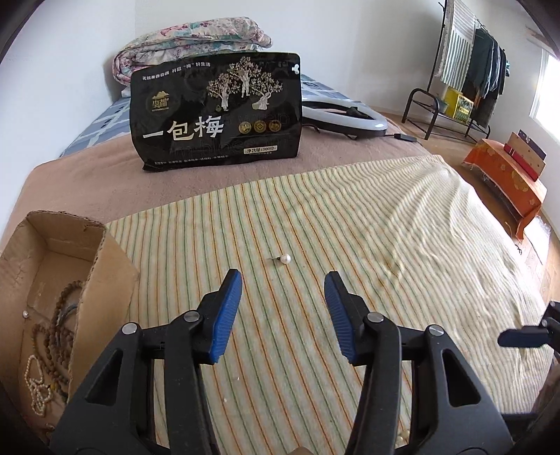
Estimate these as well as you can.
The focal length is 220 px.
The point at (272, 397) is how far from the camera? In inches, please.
4.2in
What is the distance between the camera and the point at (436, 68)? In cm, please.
107.2cm
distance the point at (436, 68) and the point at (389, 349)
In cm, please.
205.3cm
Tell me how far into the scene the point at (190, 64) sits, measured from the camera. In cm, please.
20.4cm
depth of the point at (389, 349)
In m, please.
0.057m
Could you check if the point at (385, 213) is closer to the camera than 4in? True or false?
false
